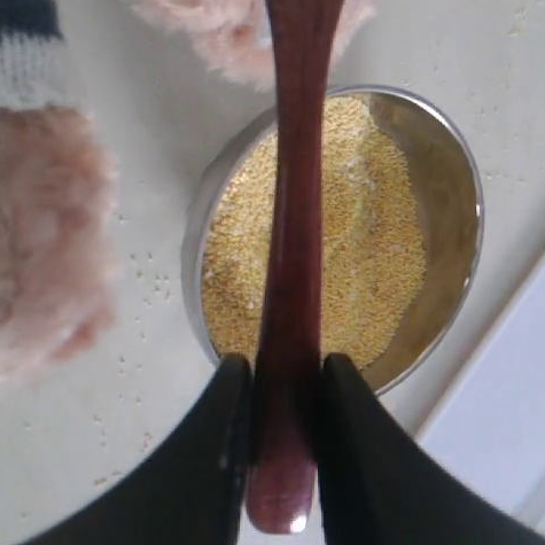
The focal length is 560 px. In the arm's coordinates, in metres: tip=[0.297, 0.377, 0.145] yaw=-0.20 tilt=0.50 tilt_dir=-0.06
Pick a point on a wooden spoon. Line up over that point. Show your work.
Wooden spoon: pixel (304, 20)
Where the gripper would land: (119, 230)
Gap right in the picture ~ 0.003 m
Gap up in the picture ~ 0.075 m
Picture right, in the arm's axes = (cos(yaw), sin(yaw)) = (cos(-0.20), sin(-0.20)) = (0.980, -0.199)
Picture up, in the arm's axes = (-sin(yaw), cos(yaw)) = (0.199, 0.980)
Move = gap right * picture right + gap up * picture up = 0.003 * (0.980, -0.199) + 0.075 * (0.199, 0.980) = (0.018, 0.073) m
New position = tip + move = (0.297, 0.377) + (0.018, 0.073) = (0.315, 0.450) m
Distance to move = sqrt(0.018**2 + 0.073**2) = 0.075 m
Lined up before moving (within 0.02 m)? 0.075 >= 0.02, so no
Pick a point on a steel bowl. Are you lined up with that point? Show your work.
Steel bowl: pixel (444, 174)
Where the gripper would land: (119, 230)
Gap right in the picture ~ 0.131 m
Gap up in the picture ~ 0.025 m
Picture right, in the arm's axes = (cos(yaw), sin(yaw)) = (cos(-0.20), sin(-0.20)) = (0.980, -0.199)
Picture up, in the arm's axes = (-sin(yaw), cos(yaw)) = (0.199, 0.980)
Move = gap right * picture right + gap up * picture up = 0.131 * (0.980, -0.199) + 0.025 * (0.199, 0.980) = (0.133, -0.002) m
New position = tip + move = (0.297, 0.377) + (0.133, -0.002) = (0.430, 0.375) m
Distance to move = sqrt(0.133**2 + (-0.002)**2) = 0.133 m
Lined up (within 0.02 m)? 0.133 >= 0.02, so no
